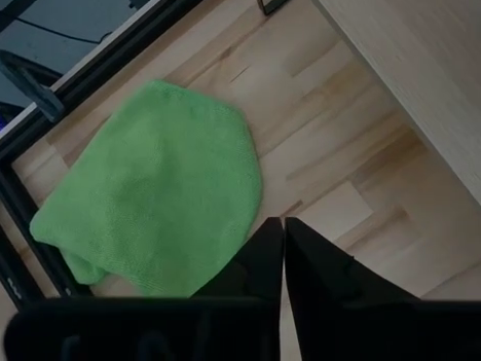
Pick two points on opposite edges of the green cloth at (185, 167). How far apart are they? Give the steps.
Physical size: about 23.5 cm
Opposite edges: (99, 280), (232, 107)
Size in the image = sqrt((232 - 99)^2 + (280 - 107)^2) = 218 px
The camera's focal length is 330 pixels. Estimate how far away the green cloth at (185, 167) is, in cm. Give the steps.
Depth = focal length * physical size / size in the image = 330 * 23.5 / 218 = 35.6 cm
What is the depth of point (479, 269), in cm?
31.6
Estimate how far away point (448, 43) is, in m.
0.19
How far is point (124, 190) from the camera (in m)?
0.33
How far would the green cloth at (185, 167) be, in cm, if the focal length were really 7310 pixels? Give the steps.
Depth = focal length * physical size / size in the image = 7310 * 23.5 / 218 = 788.0 cm
